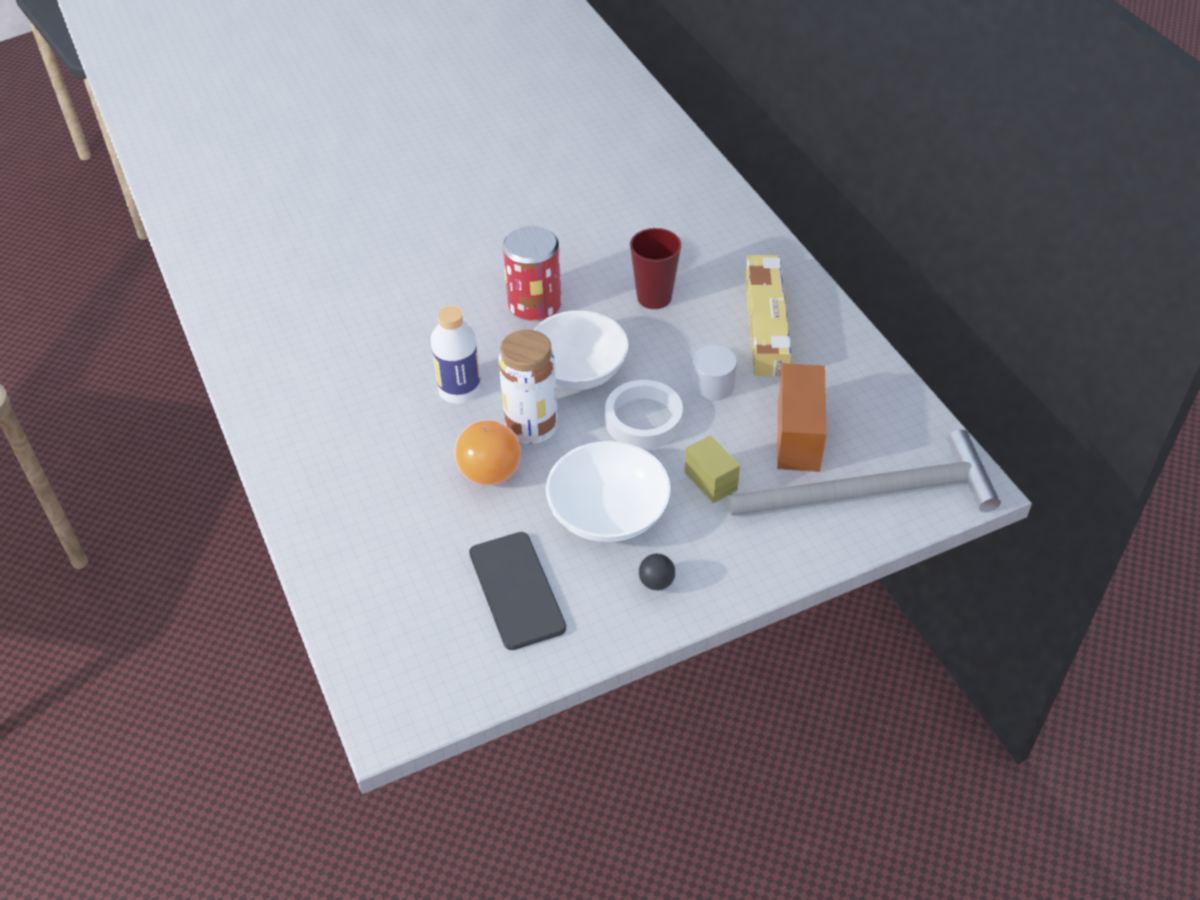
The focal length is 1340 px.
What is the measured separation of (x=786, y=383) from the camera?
5.350 feet

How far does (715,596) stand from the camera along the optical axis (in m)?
1.507

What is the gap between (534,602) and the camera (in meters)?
1.495

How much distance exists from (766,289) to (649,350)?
17.7 cm

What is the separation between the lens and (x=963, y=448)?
5.298ft

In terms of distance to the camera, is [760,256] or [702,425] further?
[760,256]

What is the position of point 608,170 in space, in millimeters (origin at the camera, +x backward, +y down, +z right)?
(-2027, -423, 13)

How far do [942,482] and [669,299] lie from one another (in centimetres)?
45.6

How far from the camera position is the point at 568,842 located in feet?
6.993

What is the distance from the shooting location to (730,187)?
6.548 feet

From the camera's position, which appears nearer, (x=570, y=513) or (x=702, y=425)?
(x=570, y=513)

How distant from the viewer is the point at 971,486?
1.586 meters

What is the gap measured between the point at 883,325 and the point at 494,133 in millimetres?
686

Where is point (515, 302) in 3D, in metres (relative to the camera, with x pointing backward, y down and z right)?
(-1.790, -0.197, -0.113)

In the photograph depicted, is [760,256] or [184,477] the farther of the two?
[184,477]

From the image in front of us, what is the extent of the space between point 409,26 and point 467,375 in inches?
35.57

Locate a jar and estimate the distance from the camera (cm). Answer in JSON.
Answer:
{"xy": [529, 385], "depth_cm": 157.8}

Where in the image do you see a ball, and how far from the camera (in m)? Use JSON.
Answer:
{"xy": [657, 571], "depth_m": 1.484}

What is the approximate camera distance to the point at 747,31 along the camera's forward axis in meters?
2.227
